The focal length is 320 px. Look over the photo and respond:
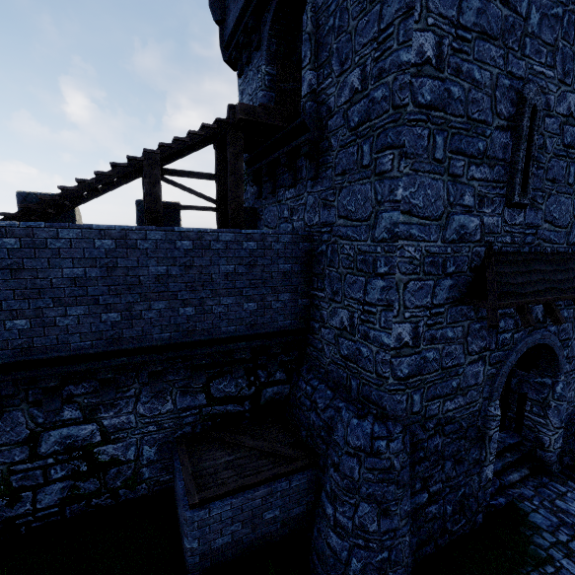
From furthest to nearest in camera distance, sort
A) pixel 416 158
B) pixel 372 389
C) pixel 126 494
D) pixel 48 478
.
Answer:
1. pixel 126 494
2. pixel 48 478
3. pixel 372 389
4. pixel 416 158

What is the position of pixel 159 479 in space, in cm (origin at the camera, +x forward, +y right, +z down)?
(797, -326, 492)

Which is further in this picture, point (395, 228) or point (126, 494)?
point (126, 494)

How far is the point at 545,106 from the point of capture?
22.6 feet

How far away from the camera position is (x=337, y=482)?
238 inches

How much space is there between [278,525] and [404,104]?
8.77 m

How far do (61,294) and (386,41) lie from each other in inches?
299

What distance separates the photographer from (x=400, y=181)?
5640mm

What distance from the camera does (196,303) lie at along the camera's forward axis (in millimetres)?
7312

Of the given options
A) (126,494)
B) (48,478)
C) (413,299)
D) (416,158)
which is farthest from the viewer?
(126,494)

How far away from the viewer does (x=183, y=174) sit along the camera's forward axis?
9.09 metres

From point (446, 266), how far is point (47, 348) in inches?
314

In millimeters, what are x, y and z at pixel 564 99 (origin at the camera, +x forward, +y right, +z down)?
(7151, 6287, -4253)

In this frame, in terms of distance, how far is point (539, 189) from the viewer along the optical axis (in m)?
7.22

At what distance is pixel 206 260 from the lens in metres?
7.29

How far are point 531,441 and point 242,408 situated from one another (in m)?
8.93

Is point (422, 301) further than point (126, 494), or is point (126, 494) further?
point (126, 494)

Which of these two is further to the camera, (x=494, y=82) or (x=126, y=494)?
(x=126, y=494)

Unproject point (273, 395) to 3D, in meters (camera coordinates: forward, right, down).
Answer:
(9.06, -0.39, 3.13)

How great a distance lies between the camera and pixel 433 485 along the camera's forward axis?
6579mm

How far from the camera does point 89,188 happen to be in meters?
7.04

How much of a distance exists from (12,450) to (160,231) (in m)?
5.49

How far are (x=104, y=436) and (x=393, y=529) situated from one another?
6.48m
